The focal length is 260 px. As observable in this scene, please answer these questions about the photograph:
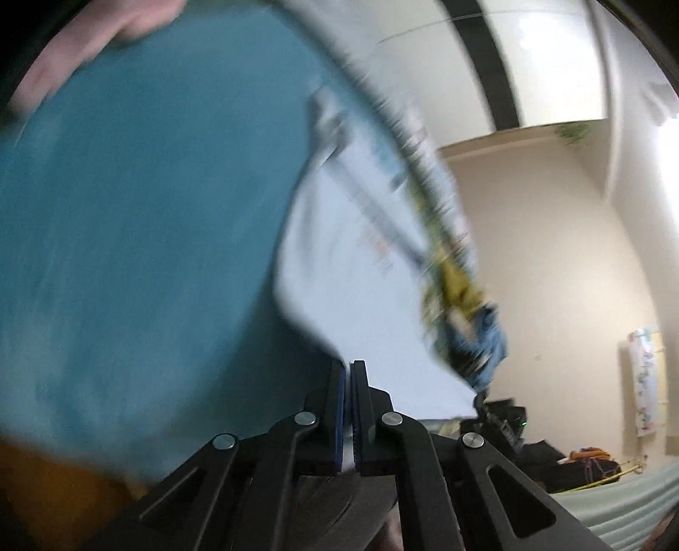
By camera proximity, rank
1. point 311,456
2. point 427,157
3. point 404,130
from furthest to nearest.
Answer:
point 427,157 > point 404,130 > point 311,456

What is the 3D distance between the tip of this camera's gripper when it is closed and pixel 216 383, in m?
0.084

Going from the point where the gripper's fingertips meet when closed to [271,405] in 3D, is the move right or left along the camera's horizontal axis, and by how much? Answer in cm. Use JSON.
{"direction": "left", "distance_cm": 5.3}

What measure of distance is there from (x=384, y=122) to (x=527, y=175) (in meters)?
2.942

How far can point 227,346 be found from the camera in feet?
0.521

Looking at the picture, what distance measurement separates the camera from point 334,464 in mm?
64

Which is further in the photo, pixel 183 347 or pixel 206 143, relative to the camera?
pixel 206 143

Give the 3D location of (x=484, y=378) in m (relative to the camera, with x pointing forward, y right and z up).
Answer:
(0.724, 0.458, -0.262)

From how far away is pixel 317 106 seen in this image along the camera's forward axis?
1.091ft

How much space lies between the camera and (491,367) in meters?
0.758

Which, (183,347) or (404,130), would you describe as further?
(404,130)

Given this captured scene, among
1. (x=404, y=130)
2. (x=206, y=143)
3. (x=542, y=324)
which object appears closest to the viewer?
(x=206, y=143)

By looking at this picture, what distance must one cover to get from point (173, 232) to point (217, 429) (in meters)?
0.129

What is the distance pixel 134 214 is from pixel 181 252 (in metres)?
0.042

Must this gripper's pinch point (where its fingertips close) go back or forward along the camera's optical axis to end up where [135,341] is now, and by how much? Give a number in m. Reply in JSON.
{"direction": "back", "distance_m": 0.025}

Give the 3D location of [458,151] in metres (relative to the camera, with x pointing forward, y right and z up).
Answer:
(3.008, 1.631, 2.073)

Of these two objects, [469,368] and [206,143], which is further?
[469,368]

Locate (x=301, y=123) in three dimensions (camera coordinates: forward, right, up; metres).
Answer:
(0.287, -0.055, 0.231)

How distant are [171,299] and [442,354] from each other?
0.609 m

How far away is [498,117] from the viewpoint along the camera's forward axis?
1.372m

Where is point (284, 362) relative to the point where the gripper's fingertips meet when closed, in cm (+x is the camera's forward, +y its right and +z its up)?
(6.8, -4.6, -1.7)

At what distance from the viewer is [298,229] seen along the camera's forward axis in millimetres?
237

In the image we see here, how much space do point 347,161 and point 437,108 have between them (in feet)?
5.732

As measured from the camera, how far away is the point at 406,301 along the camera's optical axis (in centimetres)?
43.1

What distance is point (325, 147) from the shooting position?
31.2 cm

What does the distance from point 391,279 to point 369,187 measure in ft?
0.511

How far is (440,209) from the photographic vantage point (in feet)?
2.676
